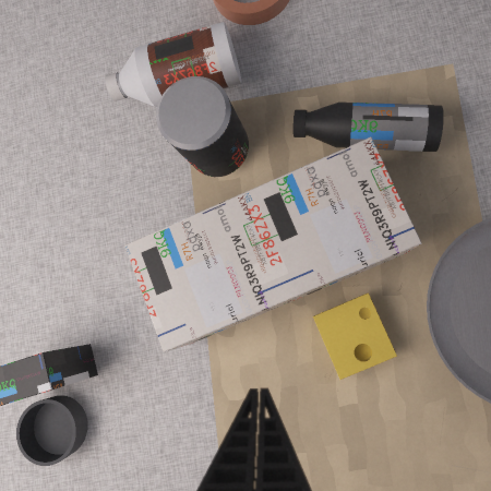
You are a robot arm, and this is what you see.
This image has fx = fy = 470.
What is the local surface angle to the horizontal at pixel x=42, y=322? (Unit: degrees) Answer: around 0°
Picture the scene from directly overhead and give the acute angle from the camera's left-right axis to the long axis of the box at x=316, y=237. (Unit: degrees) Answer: around 22°
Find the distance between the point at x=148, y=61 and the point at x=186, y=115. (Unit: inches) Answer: around 4.2 in
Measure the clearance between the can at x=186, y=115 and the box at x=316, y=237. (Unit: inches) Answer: around 2.1 in
